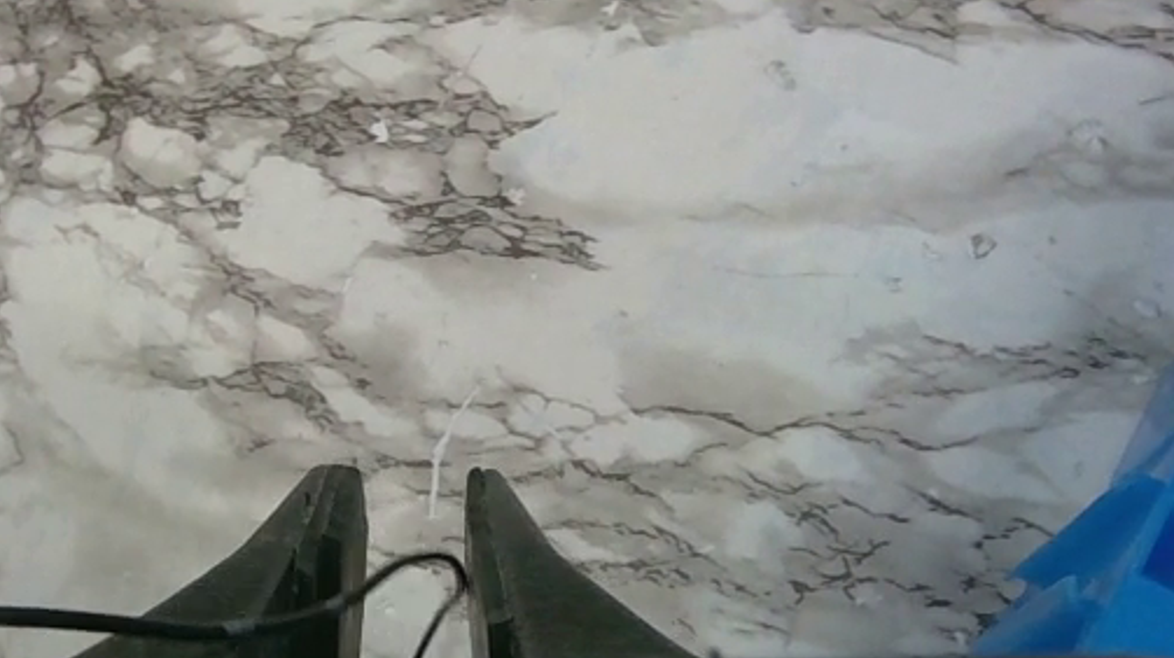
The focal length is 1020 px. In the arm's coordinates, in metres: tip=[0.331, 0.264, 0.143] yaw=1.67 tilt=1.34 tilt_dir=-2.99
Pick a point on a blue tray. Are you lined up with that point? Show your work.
Blue tray: pixel (1130, 591)
Spot straight below the gripper: (555, 650)
Offset right in the picture: about 0.096 m
Offset up in the picture: about -0.019 m (measured in the arm's xy plane; from this camera angle, the point appears above the landing spot)
Picture right, in the arm's axes = (cos(yaw), sin(yaw)) = (cos(1.67), sin(1.67)) = (-0.099, 0.995)
Picture up, in the arm's axes = (-sin(yaw), cos(yaw)) = (-0.995, -0.099)
Move = offset right * picture right + offset up * picture up = 0.096 * (-0.099, 0.995) + (-0.019) * (-0.995, -0.099) = (0.009, 0.097) m
Goal = tip + move = (0.331, 0.264) + (0.009, 0.097) = (0.340, 0.361) m
Length of the move = sqrt(0.009^2 + 0.097^2) = 0.097 m
Lined up (within 0.02 m)? 0.097 >= 0.02, so no
